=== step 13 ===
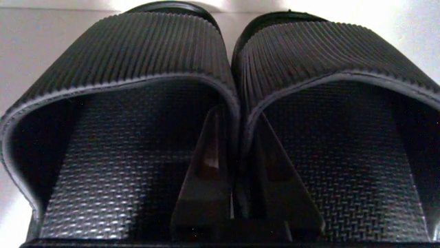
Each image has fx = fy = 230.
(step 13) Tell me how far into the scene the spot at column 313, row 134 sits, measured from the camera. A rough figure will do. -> About 216mm.
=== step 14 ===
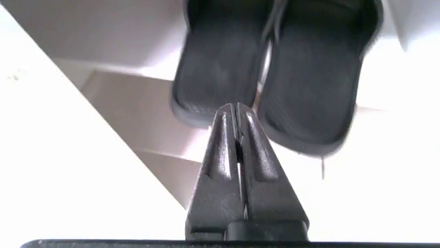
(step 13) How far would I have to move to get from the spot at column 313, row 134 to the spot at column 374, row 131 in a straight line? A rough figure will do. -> My estimate is 55mm.
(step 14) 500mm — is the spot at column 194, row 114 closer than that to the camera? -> yep
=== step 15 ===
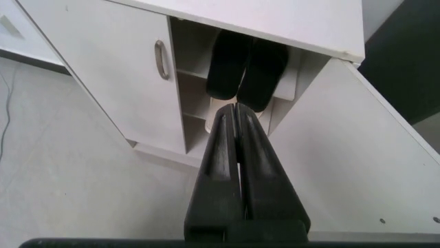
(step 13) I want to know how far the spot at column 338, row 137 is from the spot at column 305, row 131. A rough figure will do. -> approx 34mm
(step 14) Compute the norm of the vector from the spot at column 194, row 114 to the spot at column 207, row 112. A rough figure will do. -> About 14mm.
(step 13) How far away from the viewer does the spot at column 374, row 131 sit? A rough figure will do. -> It's 209mm away.
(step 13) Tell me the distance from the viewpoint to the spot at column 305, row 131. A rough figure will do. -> Somewhere near 217mm.
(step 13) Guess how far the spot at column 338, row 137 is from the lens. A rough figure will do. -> Depth: 219mm.
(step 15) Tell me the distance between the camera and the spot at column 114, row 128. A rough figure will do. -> Roughly 1004mm from the viewpoint.
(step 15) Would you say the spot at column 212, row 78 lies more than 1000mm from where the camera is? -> nope
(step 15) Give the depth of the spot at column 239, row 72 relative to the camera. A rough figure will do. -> That's 545mm.
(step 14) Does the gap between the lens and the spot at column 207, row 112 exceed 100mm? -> yep
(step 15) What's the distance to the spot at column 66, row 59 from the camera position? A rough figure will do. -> About 509mm from the camera.
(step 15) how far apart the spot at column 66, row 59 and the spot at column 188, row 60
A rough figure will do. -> It comes to 278mm.
